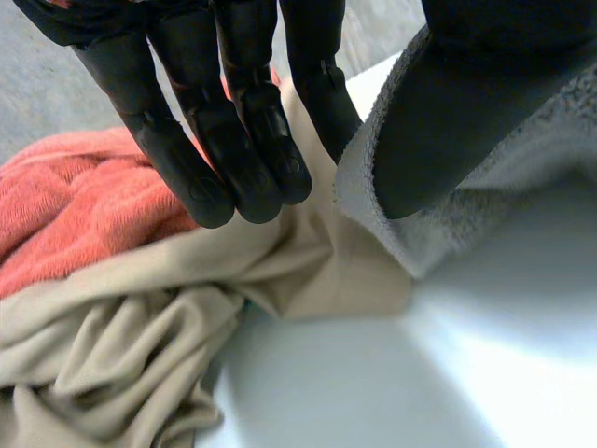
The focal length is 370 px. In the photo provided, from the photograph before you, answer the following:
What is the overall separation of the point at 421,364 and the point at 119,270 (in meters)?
0.15

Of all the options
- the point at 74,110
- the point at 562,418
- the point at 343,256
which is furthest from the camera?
the point at 74,110

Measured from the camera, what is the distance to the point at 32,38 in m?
0.48

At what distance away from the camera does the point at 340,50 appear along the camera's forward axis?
588mm

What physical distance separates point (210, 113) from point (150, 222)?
4.17 inches

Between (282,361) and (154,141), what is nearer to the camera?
(154,141)

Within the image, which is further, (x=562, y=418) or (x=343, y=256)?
(x=343, y=256)

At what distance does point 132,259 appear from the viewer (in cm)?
18.3

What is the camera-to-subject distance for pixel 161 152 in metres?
0.11

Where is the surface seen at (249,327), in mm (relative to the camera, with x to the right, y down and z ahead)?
(-27, 55, 201)

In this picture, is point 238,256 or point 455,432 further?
point 238,256

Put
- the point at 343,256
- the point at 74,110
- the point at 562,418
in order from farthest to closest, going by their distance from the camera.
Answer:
the point at 74,110 → the point at 343,256 → the point at 562,418

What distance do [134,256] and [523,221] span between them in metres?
0.18

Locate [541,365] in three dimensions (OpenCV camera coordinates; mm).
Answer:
(81, 46, 122)

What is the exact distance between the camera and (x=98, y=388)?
0.16m

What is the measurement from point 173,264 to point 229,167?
0.08 metres

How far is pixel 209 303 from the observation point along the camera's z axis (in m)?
0.17

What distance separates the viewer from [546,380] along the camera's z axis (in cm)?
11.8

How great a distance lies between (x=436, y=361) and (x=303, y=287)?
0.07m

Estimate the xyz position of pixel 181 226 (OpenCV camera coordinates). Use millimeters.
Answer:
(-67, 0, 209)

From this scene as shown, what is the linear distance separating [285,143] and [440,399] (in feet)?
0.35

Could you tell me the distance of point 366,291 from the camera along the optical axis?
0.17m

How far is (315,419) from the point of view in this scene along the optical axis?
147 millimetres
